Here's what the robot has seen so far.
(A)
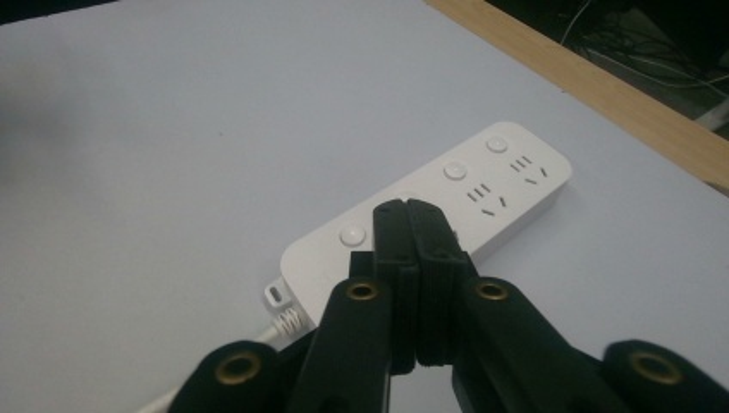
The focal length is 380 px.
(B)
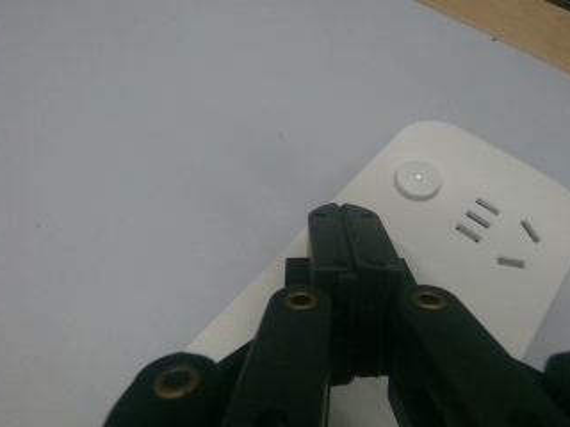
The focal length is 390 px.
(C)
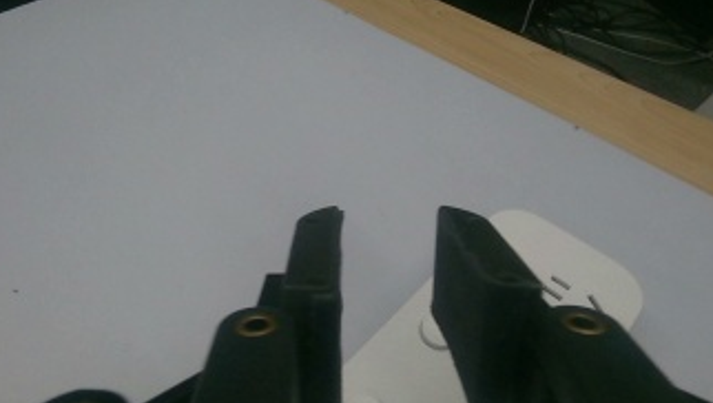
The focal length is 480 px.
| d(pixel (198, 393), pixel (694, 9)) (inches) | 73.5 |
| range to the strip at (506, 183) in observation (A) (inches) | 9.7 |
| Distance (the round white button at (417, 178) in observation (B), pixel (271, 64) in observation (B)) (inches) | 4.6 |
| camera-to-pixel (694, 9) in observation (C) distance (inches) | 58.9 |
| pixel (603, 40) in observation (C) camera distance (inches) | 58.2 |
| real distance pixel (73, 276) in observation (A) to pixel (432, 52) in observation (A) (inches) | 14.2 |
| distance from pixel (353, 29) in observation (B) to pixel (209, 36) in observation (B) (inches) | 3.2 |
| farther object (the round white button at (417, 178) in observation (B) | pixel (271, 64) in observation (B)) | pixel (271, 64) in observation (B) |
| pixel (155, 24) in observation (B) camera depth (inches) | 8.8 |
